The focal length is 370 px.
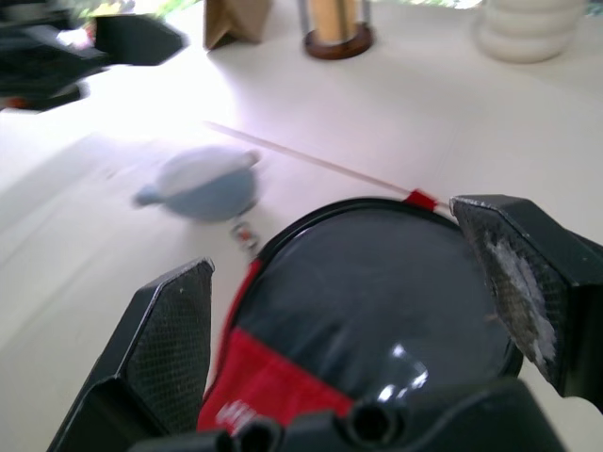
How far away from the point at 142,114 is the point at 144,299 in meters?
0.460

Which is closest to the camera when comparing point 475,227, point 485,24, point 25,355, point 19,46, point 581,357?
point 581,357

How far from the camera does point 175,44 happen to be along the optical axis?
22.3cm

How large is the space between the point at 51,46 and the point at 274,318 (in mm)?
198

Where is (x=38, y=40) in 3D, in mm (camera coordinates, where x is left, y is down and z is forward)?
(134, -95, 189)

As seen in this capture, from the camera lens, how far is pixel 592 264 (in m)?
0.059

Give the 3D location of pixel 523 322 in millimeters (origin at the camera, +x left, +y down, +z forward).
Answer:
(-46, 20, 74)

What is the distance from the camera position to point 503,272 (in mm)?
78

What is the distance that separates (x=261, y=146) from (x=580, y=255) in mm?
337

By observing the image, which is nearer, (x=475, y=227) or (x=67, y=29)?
(x=475, y=227)

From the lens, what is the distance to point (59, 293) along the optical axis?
0.317 m

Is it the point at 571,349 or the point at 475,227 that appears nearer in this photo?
the point at 571,349

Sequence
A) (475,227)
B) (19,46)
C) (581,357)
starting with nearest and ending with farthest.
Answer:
(581,357) < (475,227) < (19,46)

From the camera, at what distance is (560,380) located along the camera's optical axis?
0.066 metres

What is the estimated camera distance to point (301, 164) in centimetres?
35.4

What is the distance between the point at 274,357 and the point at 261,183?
15.8cm

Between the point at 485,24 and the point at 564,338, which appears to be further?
the point at 485,24

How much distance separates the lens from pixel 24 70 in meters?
0.192

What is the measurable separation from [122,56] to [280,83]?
269 millimetres

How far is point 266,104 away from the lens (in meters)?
0.438

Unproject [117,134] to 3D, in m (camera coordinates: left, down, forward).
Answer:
(0.224, -0.114, 0.459)

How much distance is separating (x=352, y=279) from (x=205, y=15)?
45.5 cm

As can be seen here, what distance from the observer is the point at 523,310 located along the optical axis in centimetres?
7.3
